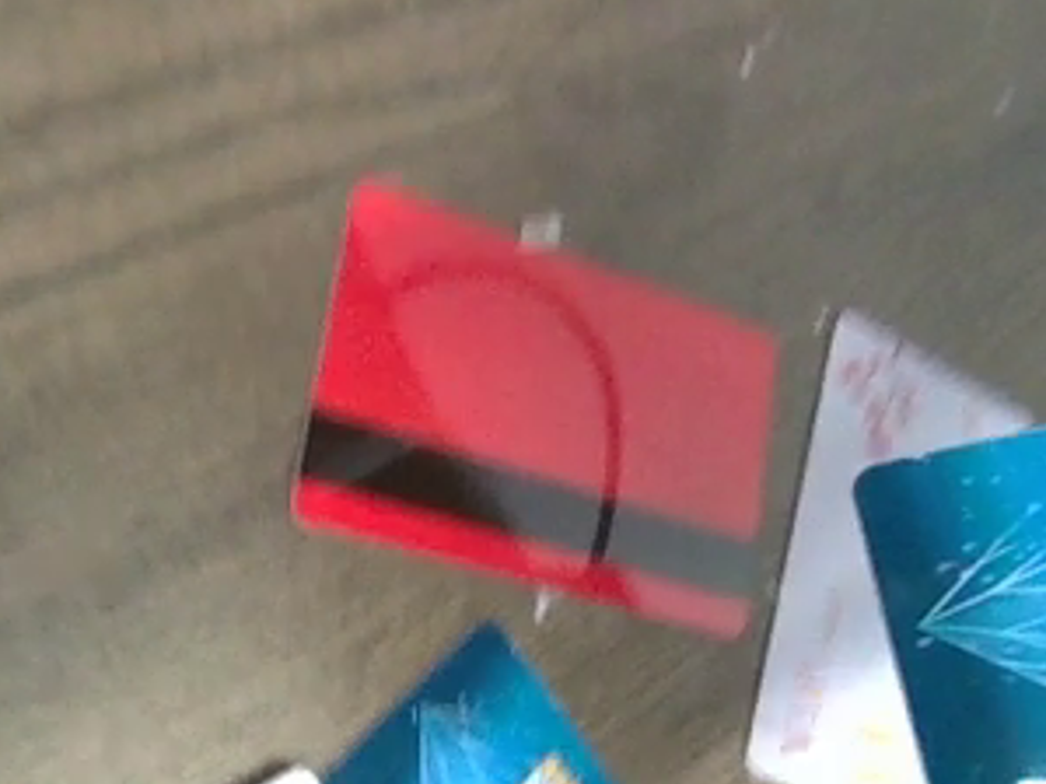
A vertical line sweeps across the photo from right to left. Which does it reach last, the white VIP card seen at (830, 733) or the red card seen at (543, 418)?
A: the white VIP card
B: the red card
B

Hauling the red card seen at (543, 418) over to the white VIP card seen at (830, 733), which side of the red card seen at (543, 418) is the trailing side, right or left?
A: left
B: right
A

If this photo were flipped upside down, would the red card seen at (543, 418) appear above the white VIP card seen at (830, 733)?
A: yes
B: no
B

